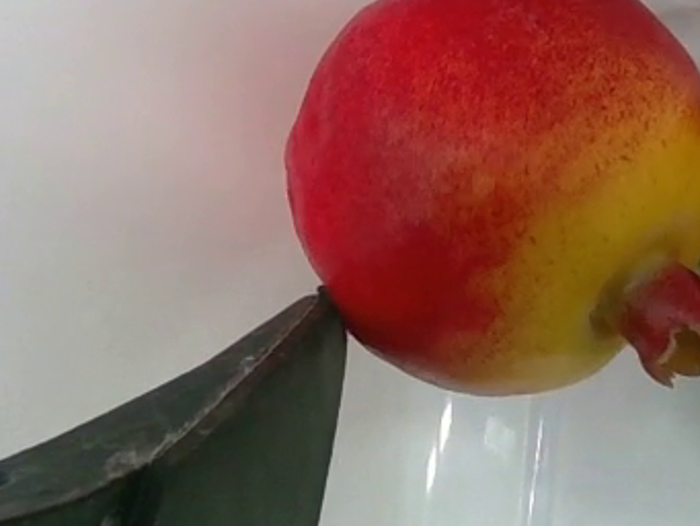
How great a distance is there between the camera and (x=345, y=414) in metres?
0.213

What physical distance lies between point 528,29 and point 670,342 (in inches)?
1.89

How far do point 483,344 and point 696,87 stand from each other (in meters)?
0.051

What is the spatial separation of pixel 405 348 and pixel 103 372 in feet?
0.502

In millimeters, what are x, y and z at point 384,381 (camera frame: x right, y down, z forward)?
(9, 28, 215)

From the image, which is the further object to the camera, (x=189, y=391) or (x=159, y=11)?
(x=159, y=11)

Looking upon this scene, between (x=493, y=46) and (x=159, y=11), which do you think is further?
(x=159, y=11)

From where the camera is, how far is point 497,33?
12.2 cm

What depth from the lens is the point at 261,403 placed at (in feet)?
0.365

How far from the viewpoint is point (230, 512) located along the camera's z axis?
4.05 inches

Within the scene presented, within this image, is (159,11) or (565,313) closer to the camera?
(565,313)

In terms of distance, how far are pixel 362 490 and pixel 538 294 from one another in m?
0.111

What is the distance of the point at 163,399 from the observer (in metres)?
0.107

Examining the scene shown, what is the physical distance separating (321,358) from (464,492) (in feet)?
0.321

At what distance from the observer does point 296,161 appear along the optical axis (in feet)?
0.458

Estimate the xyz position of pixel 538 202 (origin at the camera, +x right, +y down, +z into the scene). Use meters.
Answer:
(0.026, -0.008, 0.118)

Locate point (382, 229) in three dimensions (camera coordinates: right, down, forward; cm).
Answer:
(0.5, -0.5, 12.6)

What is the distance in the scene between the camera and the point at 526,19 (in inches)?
4.80

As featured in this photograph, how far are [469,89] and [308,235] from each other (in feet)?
0.117

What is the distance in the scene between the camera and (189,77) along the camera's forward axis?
0.705 feet

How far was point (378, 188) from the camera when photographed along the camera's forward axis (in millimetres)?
126
